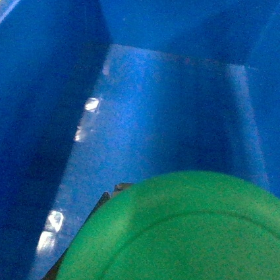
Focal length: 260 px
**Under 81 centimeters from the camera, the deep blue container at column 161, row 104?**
Yes

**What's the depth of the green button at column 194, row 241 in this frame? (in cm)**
7.0

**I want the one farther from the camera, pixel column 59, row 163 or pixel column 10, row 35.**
pixel column 59, row 163

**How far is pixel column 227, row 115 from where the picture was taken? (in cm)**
42.5

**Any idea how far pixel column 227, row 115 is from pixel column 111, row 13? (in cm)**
26.5

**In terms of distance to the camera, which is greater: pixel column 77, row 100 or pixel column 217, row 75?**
pixel column 217, row 75

